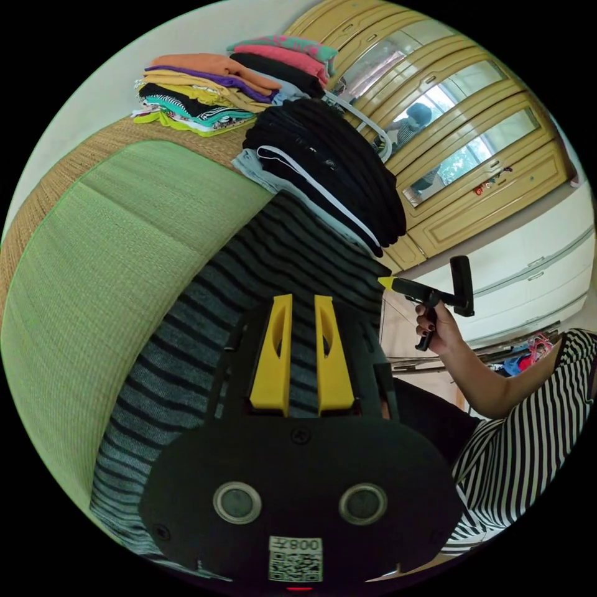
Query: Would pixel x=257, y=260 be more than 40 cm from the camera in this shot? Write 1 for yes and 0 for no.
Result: 0
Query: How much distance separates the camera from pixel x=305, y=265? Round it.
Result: The depth is 28 cm.
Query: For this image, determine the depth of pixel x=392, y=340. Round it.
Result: 133 cm or so.
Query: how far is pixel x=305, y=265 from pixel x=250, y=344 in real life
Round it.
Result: Roughly 21 cm in a straight line.
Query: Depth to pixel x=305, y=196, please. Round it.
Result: The camera is 31 cm from pixel x=305, y=196.
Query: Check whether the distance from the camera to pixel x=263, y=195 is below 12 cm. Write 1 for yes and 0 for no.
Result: 0
